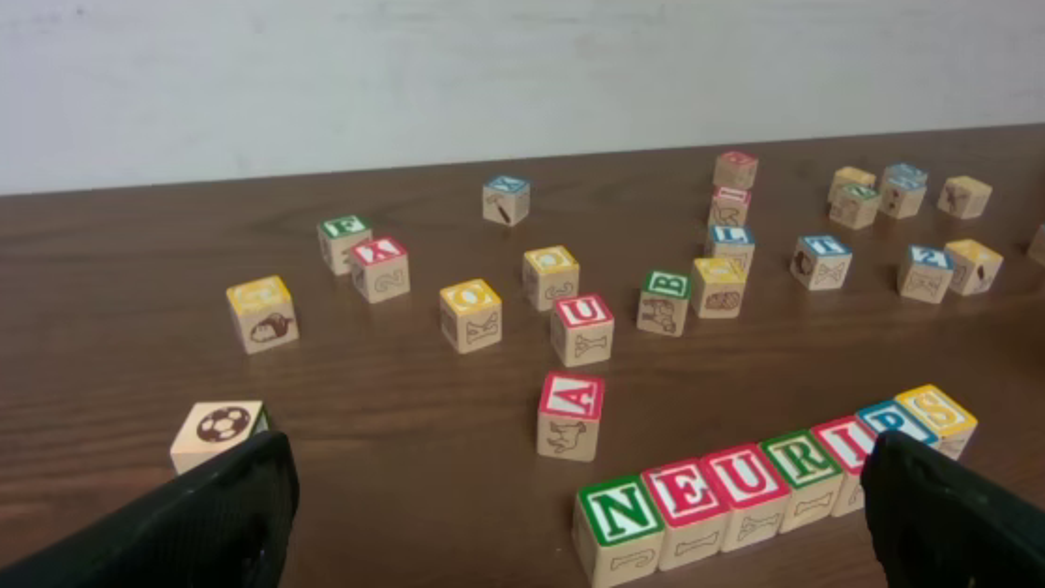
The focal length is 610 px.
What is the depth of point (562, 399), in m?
0.302
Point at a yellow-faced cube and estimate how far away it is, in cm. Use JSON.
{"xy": [547, 263], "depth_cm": 41.0}
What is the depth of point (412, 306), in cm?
41.0
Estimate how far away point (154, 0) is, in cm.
47.4
